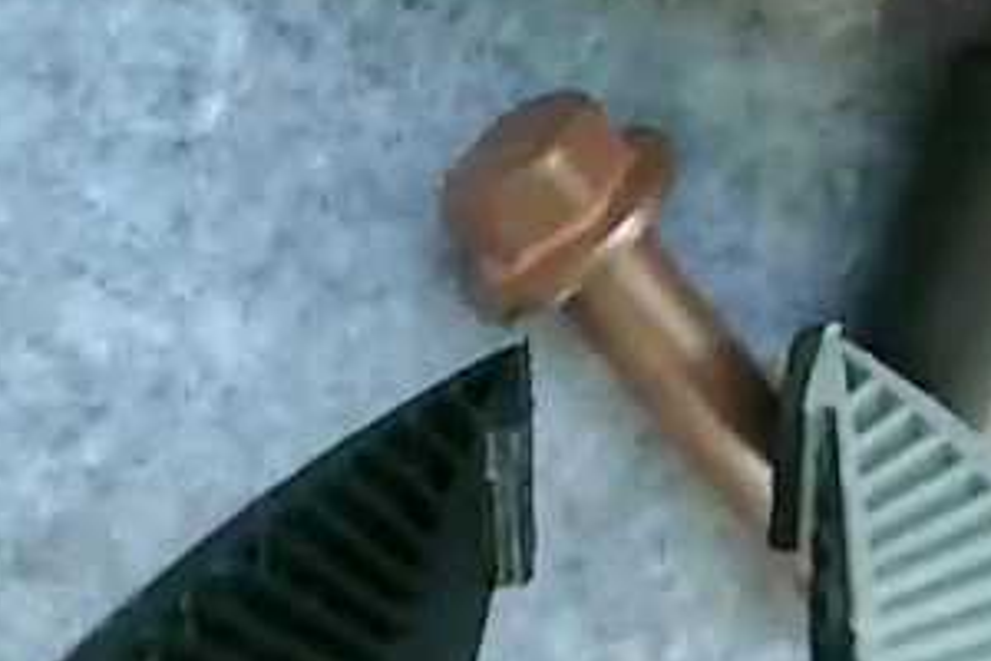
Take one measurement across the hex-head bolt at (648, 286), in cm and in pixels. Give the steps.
True size: about 3.3 cm
Opposite edges: (477, 147), (772, 387)
Apparent size = sqrt((772 - 477)^2 + (387 - 147)^2) = 380 px
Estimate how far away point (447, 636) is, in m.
0.105
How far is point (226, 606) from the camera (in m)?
0.094
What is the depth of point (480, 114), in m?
0.121
